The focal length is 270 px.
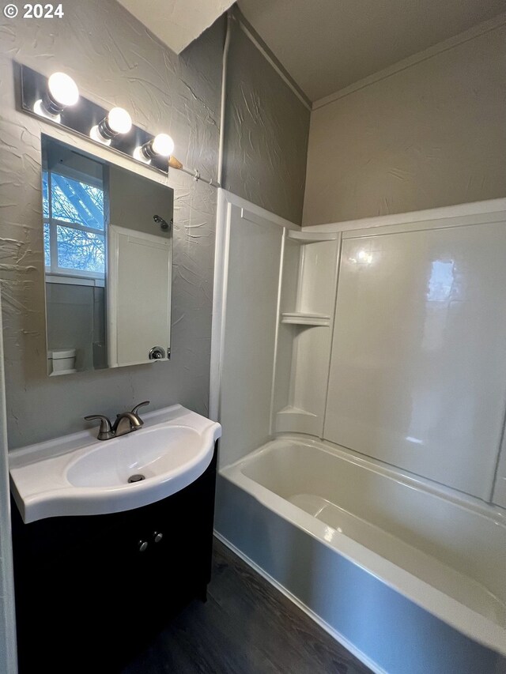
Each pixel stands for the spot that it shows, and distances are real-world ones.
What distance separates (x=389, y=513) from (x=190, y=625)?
1193mm

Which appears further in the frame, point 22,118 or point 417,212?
point 417,212

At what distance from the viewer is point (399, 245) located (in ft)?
5.26

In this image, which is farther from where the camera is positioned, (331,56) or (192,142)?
(331,56)

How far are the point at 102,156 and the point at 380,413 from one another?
1.91 metres

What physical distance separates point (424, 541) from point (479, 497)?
0.38 meters

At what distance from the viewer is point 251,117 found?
1.53m

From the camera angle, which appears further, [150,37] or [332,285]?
[332,285]

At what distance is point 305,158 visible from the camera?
1.95 metres

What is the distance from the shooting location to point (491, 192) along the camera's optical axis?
1362 millimetres

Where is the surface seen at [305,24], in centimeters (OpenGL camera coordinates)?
(26, 155, -136)

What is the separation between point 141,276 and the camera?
1.15m

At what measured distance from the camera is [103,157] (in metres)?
0.99

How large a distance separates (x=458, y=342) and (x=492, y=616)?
1238mm

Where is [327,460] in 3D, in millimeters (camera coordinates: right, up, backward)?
(517, -853, -1892)

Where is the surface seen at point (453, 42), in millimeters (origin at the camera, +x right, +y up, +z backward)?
(1022, 1504, -1395)

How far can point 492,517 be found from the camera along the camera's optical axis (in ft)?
4.52

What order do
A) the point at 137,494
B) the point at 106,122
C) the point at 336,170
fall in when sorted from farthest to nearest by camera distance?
the point at 336,170
the point at 106,122
the point at 137,494

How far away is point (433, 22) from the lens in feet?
4.35

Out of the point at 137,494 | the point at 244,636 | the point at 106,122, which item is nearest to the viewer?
the point at 137,494

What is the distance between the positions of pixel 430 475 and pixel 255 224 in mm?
1758

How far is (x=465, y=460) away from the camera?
146cm

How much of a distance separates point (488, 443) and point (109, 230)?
202 centimetres
